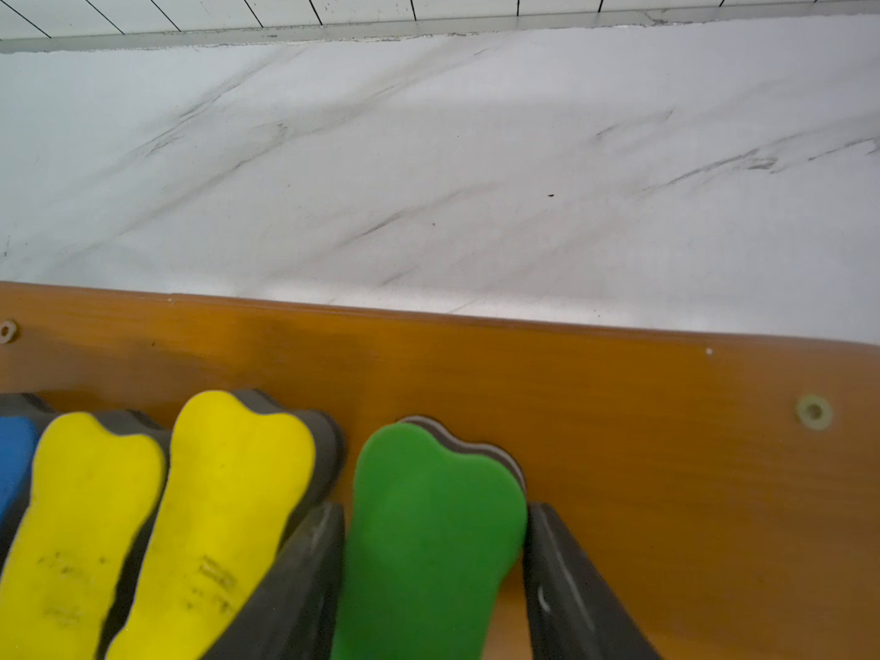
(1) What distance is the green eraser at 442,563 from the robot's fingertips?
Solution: about 1.8 centimetres
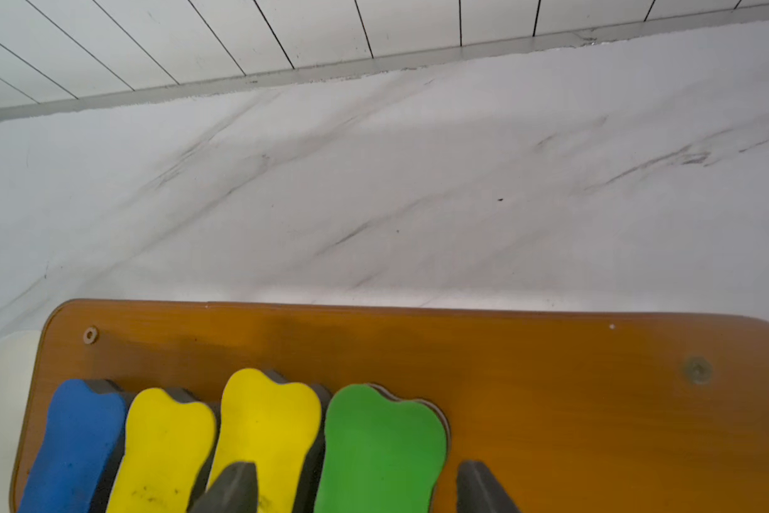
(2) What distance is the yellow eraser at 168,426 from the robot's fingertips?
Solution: about 9.1 centimetres
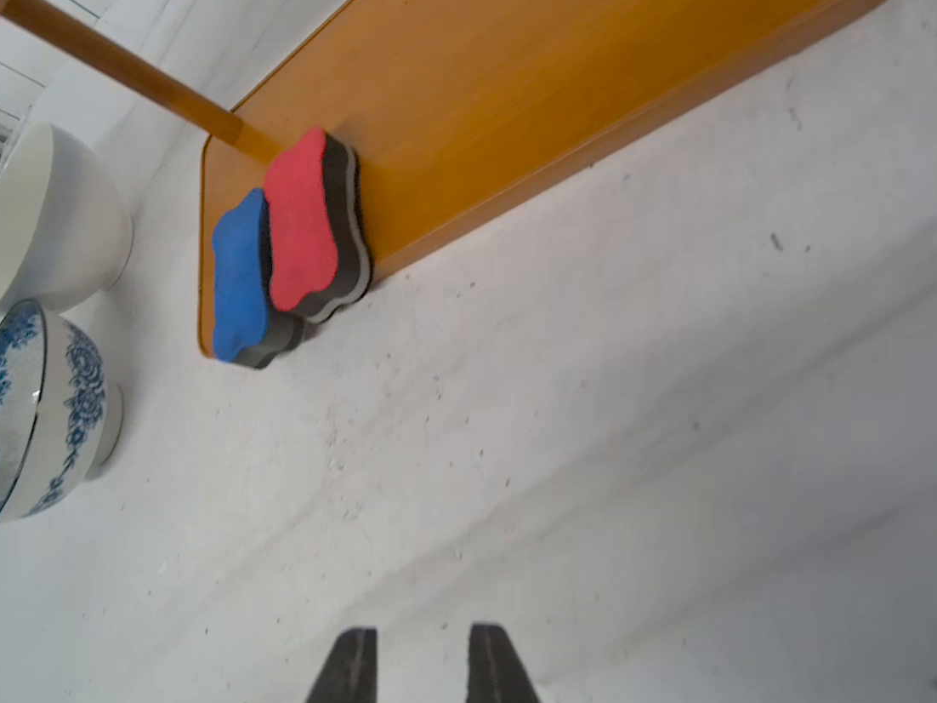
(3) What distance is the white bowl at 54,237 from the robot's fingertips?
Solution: about 33.9 centimetres
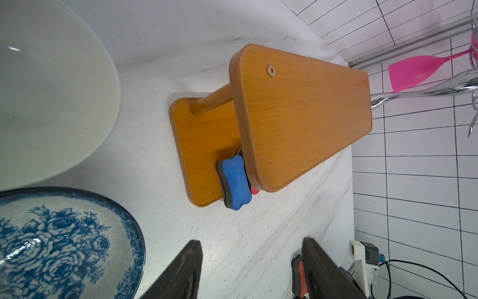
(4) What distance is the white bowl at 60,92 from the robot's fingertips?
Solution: about 19.4 centimetres
